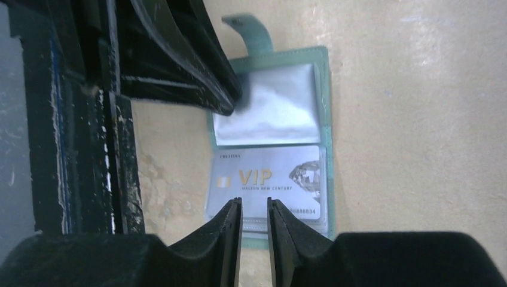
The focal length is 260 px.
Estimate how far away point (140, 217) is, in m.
0.264
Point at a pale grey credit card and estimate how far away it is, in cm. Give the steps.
Location: (259, 173)
Edges: (266, 147), (266, 217)
Span in the image = 217 - 147 = 70 px
Real span ~ 5.4 cm
Distance = focal length * real span / span in the image = 260 * 5.4 / 70 = 20.1 cm
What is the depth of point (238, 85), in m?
0.198
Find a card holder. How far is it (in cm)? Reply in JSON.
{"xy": [278, 119], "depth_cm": 20.2}
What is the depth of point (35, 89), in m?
0.300
